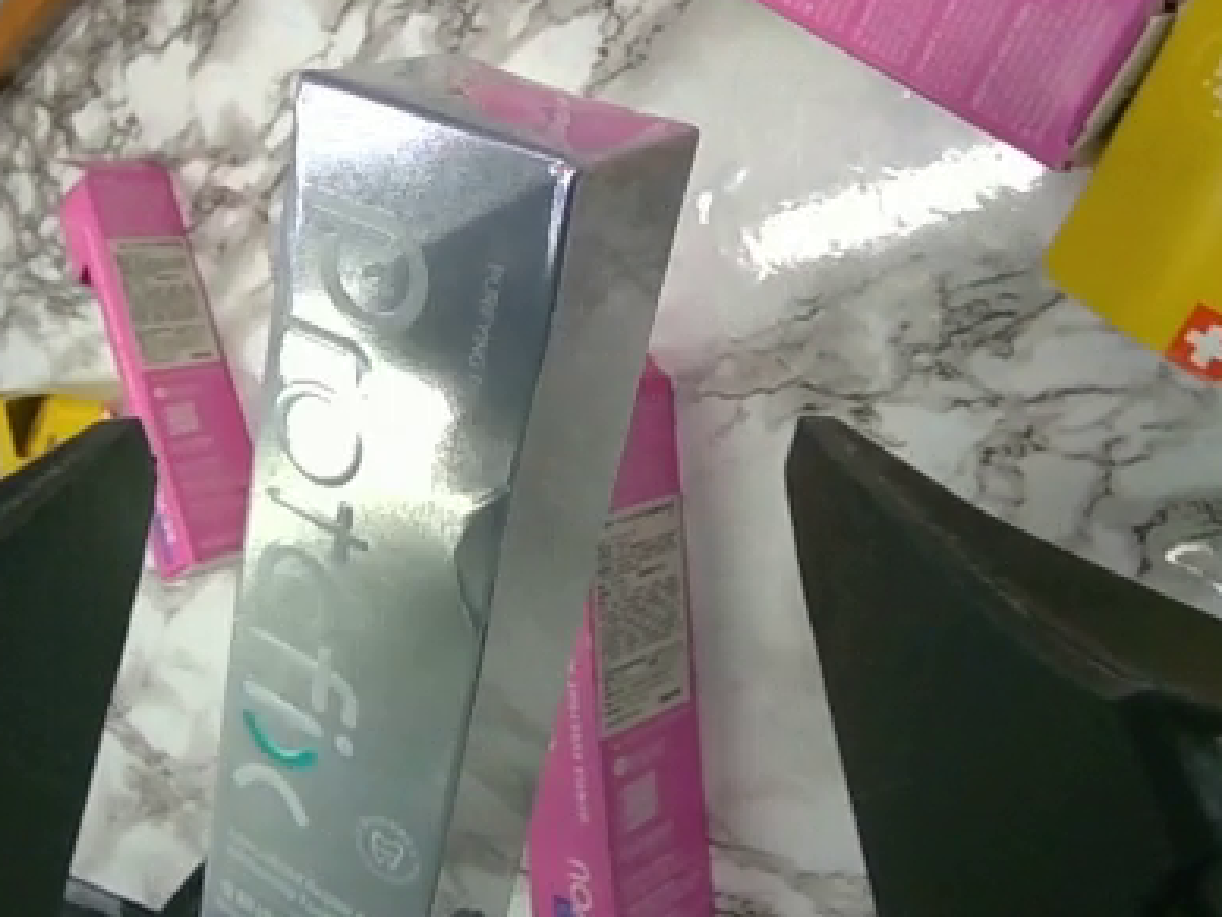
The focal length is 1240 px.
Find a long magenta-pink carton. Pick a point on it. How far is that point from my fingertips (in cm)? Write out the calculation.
Where the fingertips would meet: at (464, 445), depth ≈ 14.9 cm
Long magenta-pink carton: at (124, 225), depth ≈ 48.4 cm
Ahead = object depth - fingertip depth = 48.4 - 14.9 = 33.5 cm
Right of the fingertips ≈ -14.7 cm
Down from the fingertips ≈ -4.1 cm
Distance = sqrt(ahead^2 + right^2 + down^2) = sqrt(33.5^2 + (-14.7)^2 + (-4.1)^2) = 36.8 cm
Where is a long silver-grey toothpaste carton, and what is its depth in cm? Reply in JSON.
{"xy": [483, 219], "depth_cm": 15.3}
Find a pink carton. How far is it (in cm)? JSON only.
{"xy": [999, 14], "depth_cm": 20.7}
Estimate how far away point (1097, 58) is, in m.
0.196
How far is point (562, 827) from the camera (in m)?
0.310
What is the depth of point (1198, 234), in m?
0.189
